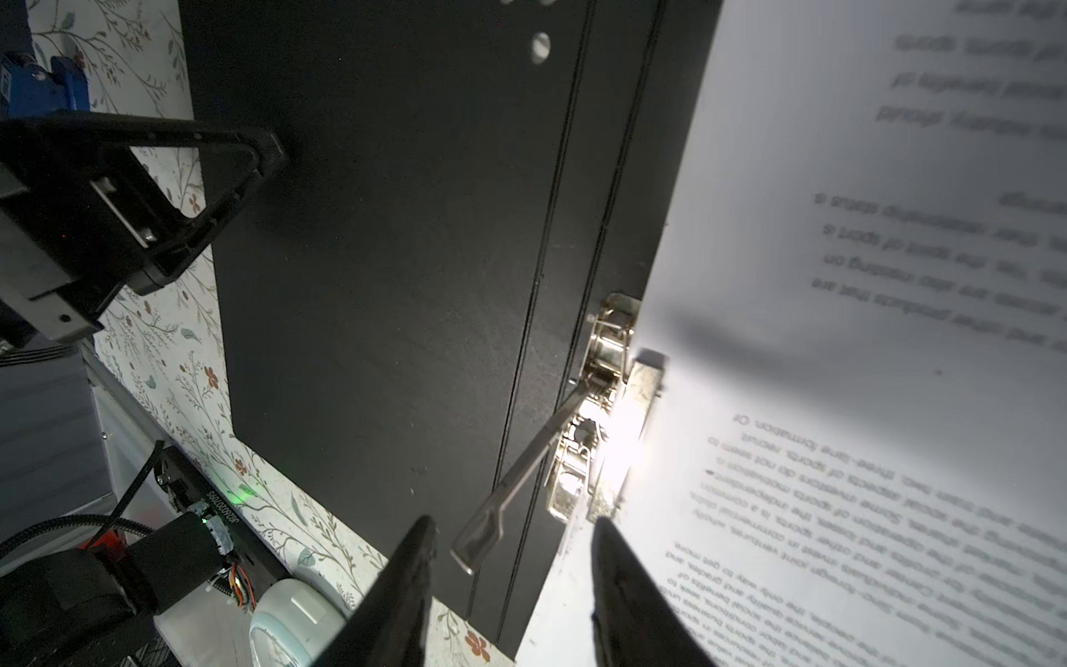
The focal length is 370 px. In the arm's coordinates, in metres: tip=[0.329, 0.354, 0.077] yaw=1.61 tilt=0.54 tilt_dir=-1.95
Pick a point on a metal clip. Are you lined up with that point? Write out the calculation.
Metal clip: at (599, 405)
Going straight down, the gripper lands at: (586, 425)
Offset right in the picture ≈ 0.006 m
Offset up in the picture ≈ 0.011 m
Picture right, in the arm's axes = (cos(yaw), sin(yaw)) = (cos(1.61), sin(1.61)) = (-0.039, 0.999)
Picture up, in the arm's axes = (-sin(yaw), cos(yaw)) = (-0.999, -0.039)
Move = offset right × picture right + offset up × picture up = 0.006 × (-0.039, 0.999) + 0.011 × (-0.999, -0.039) = (-0.011, 0.006) m
New position = tip + move = (0.329, 0.354) + (-0.011, 0.006) = (0.318, 0.360) m
Distance to move = √((-0.011)² + 0.006²) = 0.013 m
Lined up (within 0.02 m)? 0.013 < 0.02, so yes
